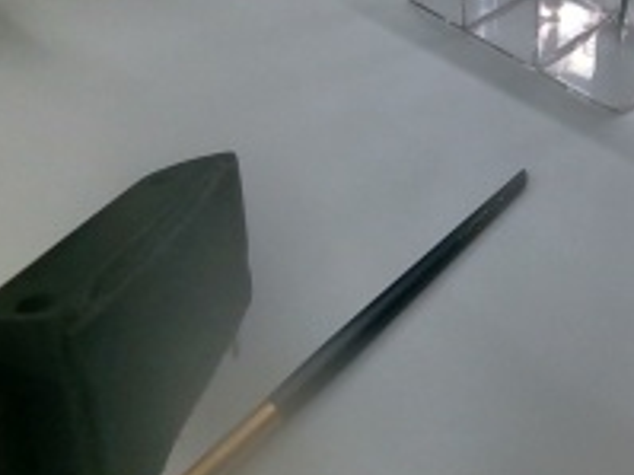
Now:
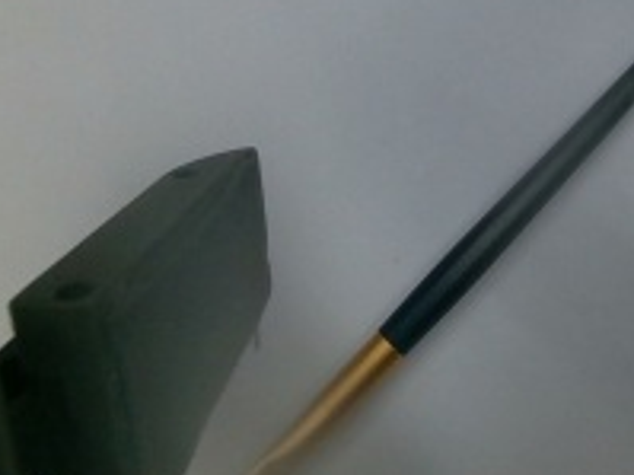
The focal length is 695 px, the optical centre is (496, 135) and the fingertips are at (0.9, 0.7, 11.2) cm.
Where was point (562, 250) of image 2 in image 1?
[417, 338]
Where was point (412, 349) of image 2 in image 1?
[293, 412]
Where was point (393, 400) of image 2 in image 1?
[276, 454]
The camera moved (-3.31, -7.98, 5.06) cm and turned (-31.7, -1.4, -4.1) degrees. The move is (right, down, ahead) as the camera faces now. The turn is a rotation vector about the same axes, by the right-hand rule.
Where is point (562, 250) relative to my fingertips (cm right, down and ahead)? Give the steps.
Same point in image 1: (417, 338)
Lens distortion: small
With the camera's turn undone = (417, 338) rotated by (31.7, 1.4, 4.1) degrees = (435, -62)
Parallax in y = -62 - 250 = -312 px
Pixels from centre = -62 - 135 = -197 px
Depth = (focal length × move down - pixels from centre × move ahead) / parallax = (695 × (-7.98) - (-197) × 5.06) / (-312) = (-5546.1 - (-996.82)) / (-312) = -4549.28 / (-312) = 14.6 cm
Right of the camera = (x - centre x) × depth / focal length = (562 - 496) × 14.6 / 695 = 1.4 cm
Down from the camera = (y - centre y) × depth / focal length = (250 - 135) × 14.6 / 695 = 2.4 cm
From the fingertips = (right, down, depth) - fingertips = (1.4, 2.4, 14.6) - (0.9, 0.7, 11.2) = (0.5, 1.7, 3.4) cm
If I closed now, would that point be between the fingertips? no
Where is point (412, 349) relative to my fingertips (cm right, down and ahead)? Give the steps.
Same point in image 1: (293, 412)
Lens distortion: small
With the camera's turn undone = (293, 412) rotated by (31.7, 1.4, 4.1) degrees = (317, -1)
Parallax in y = -1 - 349 = -350 px
Pixels from centre = -1 - 135 = -136 px
Depth = (focal length × move down - pixels from centre × move ahead) / parallax = (695 × (-7.98) - (-136) × 5.06) / (-350) = (-5546.1 - (-688.16)) / (-350) = -4857.94 / (-350) = 13.9 cm
Right of the camera = (x - centre x) × depth / focal length = (412 - 496) × 13.9 / 695 = -1.7 cm
Down from the camera = (y - centre y) × depth / focal length = (349 - 135) × 13.9 / 695 = 4.3 cm
From the fingertips = (right, down, depth) - fingertips = (-1.7, 4.3, 13.9) - (0.9, 0.7, 11.2) = (-2.6, 3.6, 2.7) cm
If I closed now, would that point be between the fingertips? no
